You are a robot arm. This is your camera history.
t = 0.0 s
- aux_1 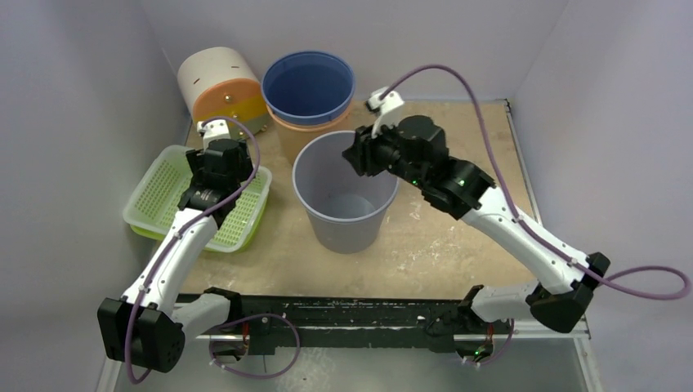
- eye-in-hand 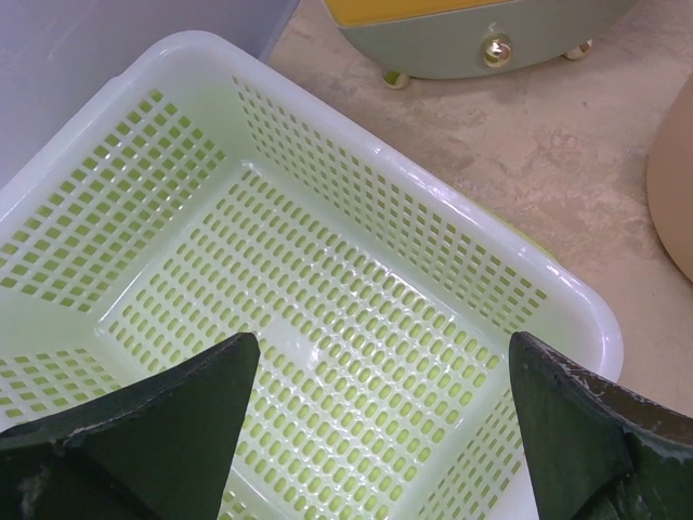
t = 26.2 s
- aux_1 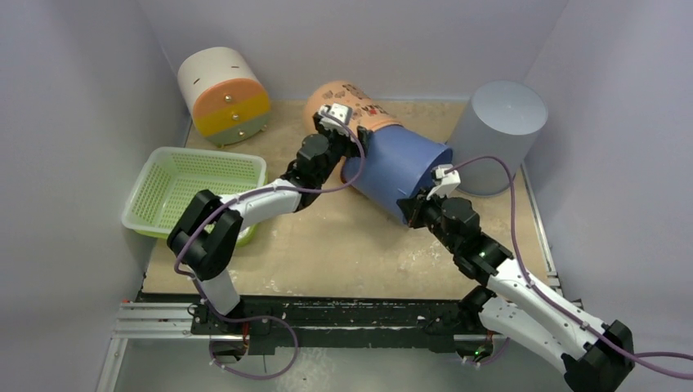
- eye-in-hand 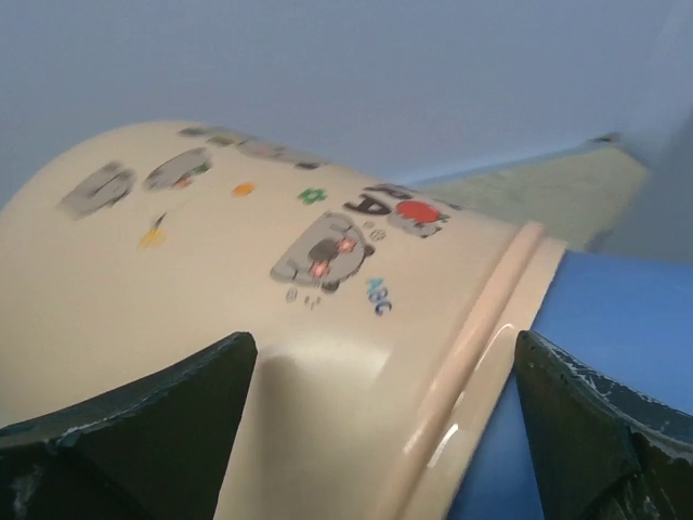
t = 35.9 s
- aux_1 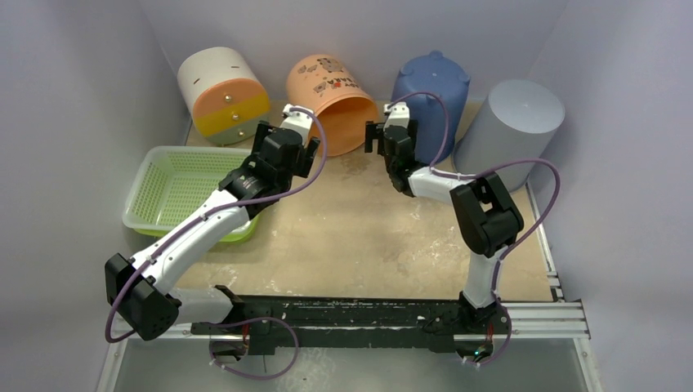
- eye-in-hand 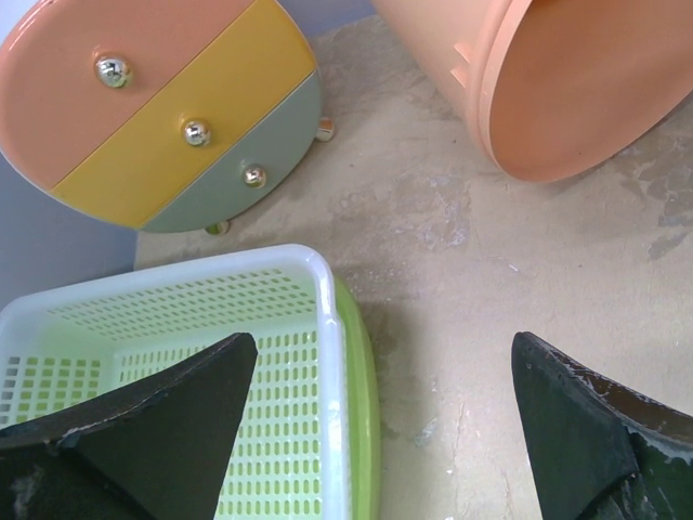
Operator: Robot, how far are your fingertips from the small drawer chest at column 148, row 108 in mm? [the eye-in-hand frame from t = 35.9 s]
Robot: Roughly 298 mm.
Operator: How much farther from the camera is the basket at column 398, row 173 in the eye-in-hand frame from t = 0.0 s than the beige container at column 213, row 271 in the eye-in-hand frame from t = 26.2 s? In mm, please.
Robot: 100 mm.
